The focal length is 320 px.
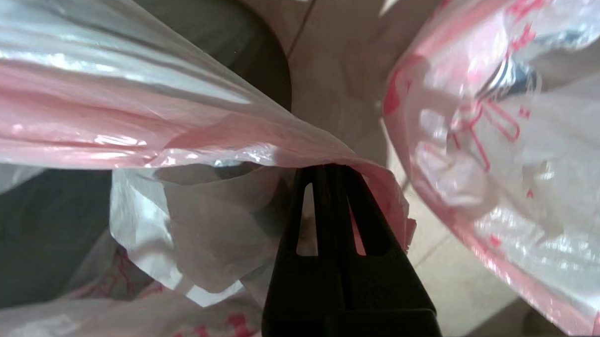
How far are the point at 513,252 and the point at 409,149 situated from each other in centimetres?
9.6

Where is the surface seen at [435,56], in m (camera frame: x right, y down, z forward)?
(0.092, -0.075, 0.215)

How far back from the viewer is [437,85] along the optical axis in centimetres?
22.3

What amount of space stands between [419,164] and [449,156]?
0.02 m

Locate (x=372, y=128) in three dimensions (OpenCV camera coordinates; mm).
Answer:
(80, -44, 355)

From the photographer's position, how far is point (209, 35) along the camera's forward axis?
274 millimetres

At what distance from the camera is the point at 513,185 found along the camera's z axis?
221 millimetres

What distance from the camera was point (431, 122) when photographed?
226 millimetres

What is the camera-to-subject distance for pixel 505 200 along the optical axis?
220 mm

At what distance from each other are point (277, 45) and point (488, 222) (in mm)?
238

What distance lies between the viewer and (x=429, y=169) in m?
0.23

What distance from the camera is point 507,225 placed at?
0.707 feet

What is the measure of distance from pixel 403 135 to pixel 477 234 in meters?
0.09

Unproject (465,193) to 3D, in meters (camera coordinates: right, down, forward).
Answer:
(0.117, 0.018, 0.225)

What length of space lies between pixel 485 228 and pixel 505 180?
0.04 m

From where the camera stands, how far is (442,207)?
231mm

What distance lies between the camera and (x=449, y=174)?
0.23m
